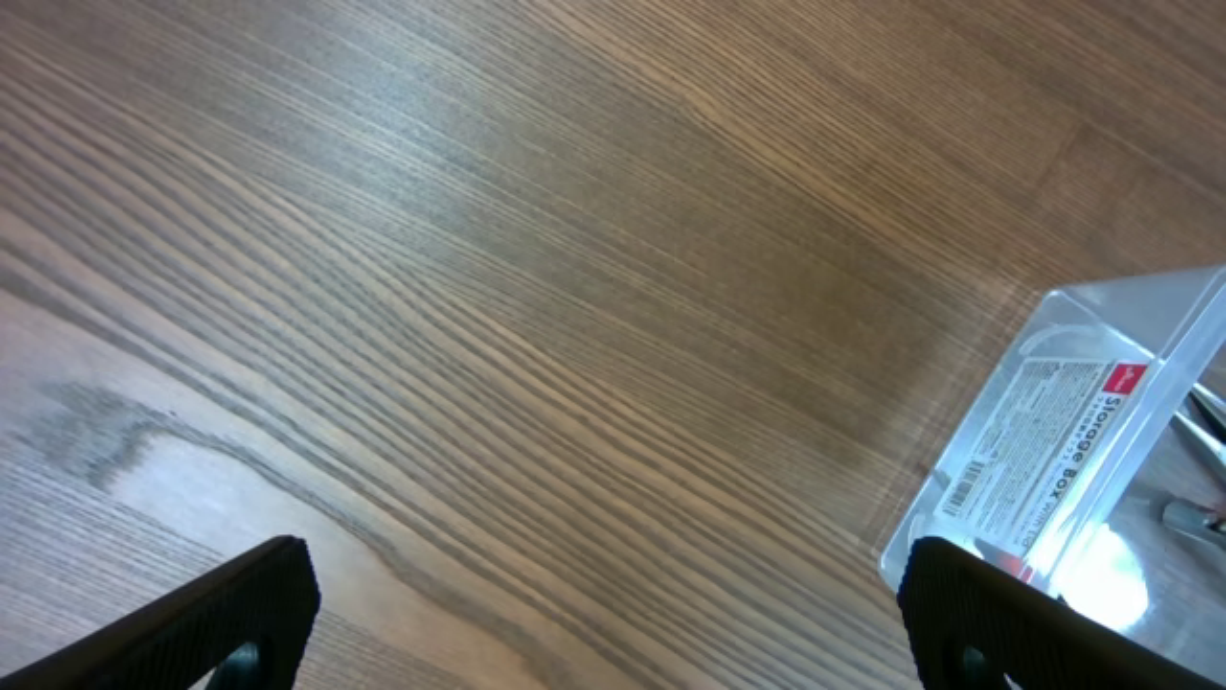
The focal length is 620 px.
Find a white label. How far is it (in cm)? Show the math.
Position in the image: (1062, 401)
Opposite edges: (977, 533), (1088, 361)
Span in the image = √((1088 - 977)² + (533 - 361)²) = 205 px
Physical span ≈ 7.8 cm
Depth = focal length · physical span / span in the image = 620 · 7.8 / 205 = 23.6 cm
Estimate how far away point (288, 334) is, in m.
0.267
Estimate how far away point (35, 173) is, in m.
0.256
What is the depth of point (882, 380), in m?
0.289
